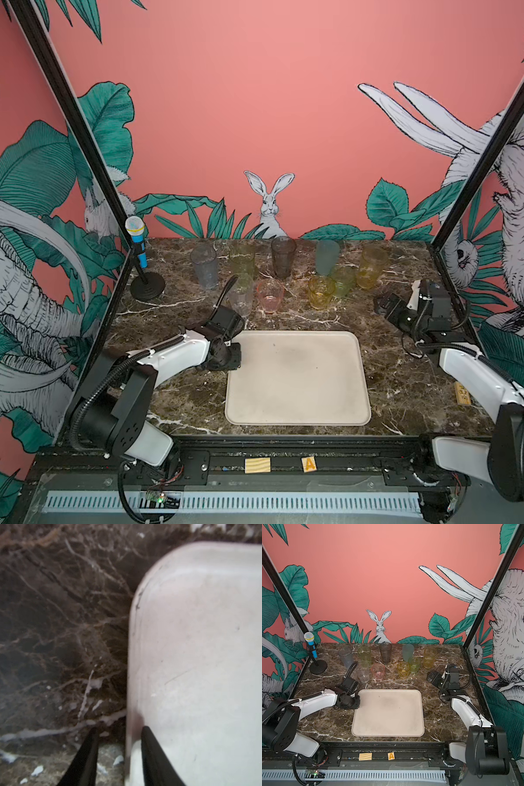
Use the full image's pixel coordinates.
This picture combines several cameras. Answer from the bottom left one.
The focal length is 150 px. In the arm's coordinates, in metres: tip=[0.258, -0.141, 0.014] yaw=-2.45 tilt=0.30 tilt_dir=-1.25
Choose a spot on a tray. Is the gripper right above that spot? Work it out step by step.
Tray: at (230, 660)
Where the gripper would land: (116, 730)
Offset right in the picture ≈ 0.072 m
Offset up in the picture ≈ 0.044 m
Picture right, in the arm's axes = (cos(yaw), sin(yaw)) = (cos(-2.45), sin(-2.45)) = (-0.770, -0.638)
Picture up, in the arm's axes = (-sin(yaw), cos(yaw)) = (0.638, -0.770)
Move = offset right × picture right + offset up × picture up = 0.072 × (-0.770, -0.638) + 0.044 × (0.638, -0.770) = (-0.027, -0.080) m
Target = tip + move = (0.258, -0.141) + (-0.027, -0.080) = (0.231, -0.221) m
Length of the move = √((-0.027)² + (-0.080)²) = 0.084 m
Lined up (within 0.02 m)? 0.084 ≥ 0.02, so no
